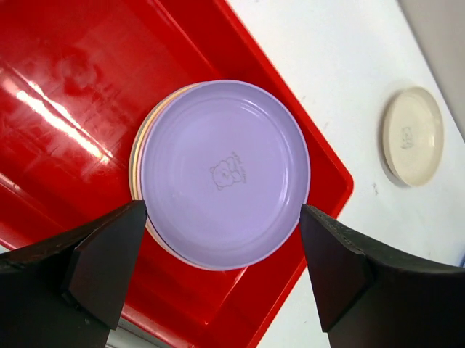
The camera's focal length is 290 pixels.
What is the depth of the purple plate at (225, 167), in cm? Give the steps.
Physical size: about 19.5 cm
Opposite edges: (225, 80), (225, 269)
Size in the image = 269 - 80 = 189 px
Depth = focal length * physical size / size in the image = 290 * 19.5 / 189 = 29.9 cm
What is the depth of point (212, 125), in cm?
30.6
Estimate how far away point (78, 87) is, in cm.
28.7
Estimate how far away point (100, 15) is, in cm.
29.3
